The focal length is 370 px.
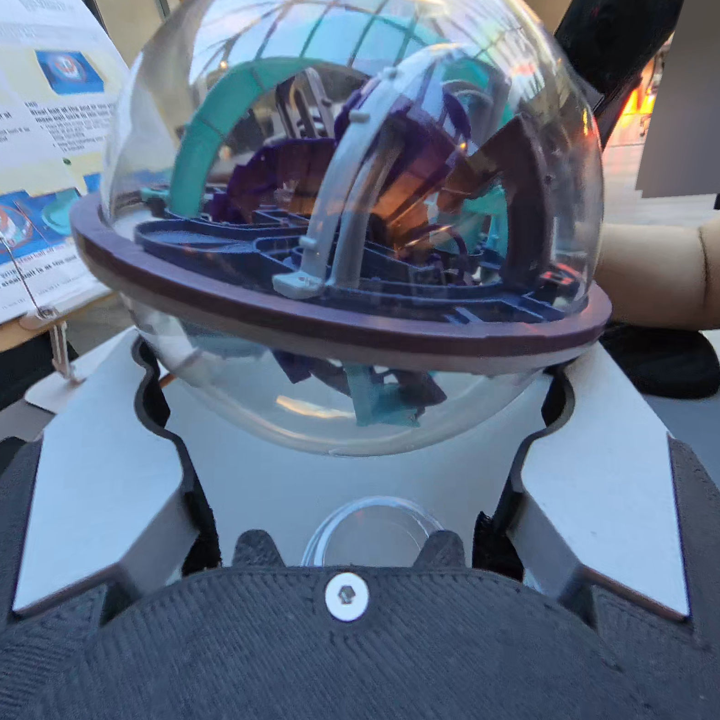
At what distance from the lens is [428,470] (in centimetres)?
32.3

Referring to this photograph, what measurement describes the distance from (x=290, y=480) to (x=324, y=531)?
60mm

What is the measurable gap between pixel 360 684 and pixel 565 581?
0.120ft

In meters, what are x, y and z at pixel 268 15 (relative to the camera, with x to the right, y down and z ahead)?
(-0.021, -0.078, 0.079)

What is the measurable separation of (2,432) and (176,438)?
51.3 centimetres

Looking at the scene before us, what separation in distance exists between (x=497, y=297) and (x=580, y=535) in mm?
47

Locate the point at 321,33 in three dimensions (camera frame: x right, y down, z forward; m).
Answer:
(-0.009, -0.072, 0.077)

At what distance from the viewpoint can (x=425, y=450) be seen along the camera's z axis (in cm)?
34.0

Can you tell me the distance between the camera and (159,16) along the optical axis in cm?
405.5

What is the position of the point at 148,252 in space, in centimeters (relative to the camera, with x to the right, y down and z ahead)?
(-4.4, -2.3, 7.5)

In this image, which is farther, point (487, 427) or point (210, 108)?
point (487, 427)

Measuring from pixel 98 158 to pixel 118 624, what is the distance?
1.659ft

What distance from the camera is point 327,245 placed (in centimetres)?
7.5

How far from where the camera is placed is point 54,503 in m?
0.068

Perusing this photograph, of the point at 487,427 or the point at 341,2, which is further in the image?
the point at 487,427

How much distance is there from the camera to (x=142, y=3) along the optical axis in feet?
12.656

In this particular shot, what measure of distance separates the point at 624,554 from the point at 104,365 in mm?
122

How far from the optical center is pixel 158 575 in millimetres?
67

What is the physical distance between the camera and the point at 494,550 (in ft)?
0.837

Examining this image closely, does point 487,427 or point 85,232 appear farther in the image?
point 487,427

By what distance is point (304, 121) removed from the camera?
0.252 ft
